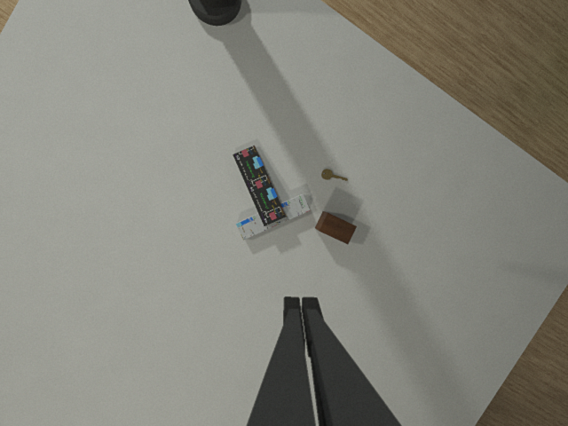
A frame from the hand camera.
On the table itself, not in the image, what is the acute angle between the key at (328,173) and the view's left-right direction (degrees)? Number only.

14

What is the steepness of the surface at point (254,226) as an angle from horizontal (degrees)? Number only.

0

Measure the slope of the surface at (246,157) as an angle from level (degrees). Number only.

8

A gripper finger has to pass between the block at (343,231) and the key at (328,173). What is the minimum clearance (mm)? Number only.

60

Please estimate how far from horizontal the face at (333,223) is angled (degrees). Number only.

0

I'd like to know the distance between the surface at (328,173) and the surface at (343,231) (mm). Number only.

112

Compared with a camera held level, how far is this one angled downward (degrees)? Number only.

83

